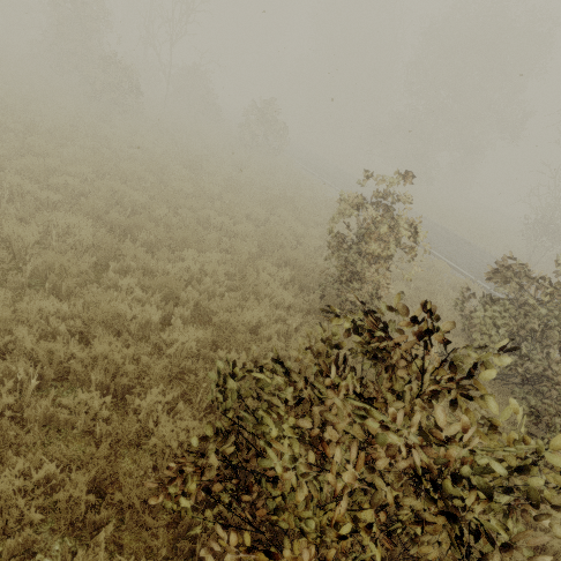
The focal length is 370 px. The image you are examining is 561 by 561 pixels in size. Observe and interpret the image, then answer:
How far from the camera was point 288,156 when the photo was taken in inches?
1058

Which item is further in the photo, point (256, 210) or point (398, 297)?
point (256, 210)

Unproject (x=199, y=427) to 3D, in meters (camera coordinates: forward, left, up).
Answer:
(4.14, 0.91, -1.66)

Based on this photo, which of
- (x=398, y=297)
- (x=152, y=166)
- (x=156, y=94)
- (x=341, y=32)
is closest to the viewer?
(x=398, y=297)

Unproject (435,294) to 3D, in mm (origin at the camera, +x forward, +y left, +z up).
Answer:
(10954, -4702, -446)

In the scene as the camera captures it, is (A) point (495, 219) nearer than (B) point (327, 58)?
Yes

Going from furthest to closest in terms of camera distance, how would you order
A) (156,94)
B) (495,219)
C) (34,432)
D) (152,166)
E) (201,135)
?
1. (495,219)
2. (156,94)
3. (201,135)
4. (152,166)
5. (34,432)

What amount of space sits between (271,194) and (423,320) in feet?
42.8

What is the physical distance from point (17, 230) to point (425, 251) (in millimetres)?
7286

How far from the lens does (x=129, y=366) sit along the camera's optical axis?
14.6 ft

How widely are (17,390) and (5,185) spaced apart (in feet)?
17.3

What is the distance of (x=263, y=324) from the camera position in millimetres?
6592

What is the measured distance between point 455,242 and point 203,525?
1921 cm

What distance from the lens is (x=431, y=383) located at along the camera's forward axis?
98.2 inches

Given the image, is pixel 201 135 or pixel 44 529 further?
pixel 201 135

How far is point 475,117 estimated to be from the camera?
30059 millimetres

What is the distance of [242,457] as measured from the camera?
10.0 feet

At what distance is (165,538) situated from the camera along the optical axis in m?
3.43

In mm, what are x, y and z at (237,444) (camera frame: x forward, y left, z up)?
(2961, 344, -1333)

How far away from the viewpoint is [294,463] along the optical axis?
7.05 ft

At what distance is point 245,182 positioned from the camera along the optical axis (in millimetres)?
15005
